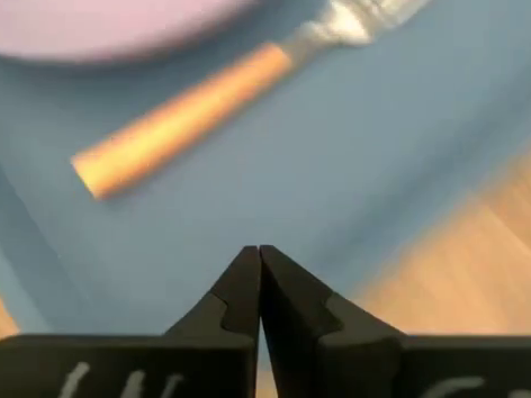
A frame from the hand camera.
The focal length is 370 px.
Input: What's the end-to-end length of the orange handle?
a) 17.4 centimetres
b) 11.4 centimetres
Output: b) 11.4 centimetres
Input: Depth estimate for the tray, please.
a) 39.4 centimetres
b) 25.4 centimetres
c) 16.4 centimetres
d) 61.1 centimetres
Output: c) 16.4 centimetres
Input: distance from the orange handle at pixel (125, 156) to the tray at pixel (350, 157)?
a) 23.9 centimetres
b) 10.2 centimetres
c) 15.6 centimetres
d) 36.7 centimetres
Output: b) 10.2 centimetres
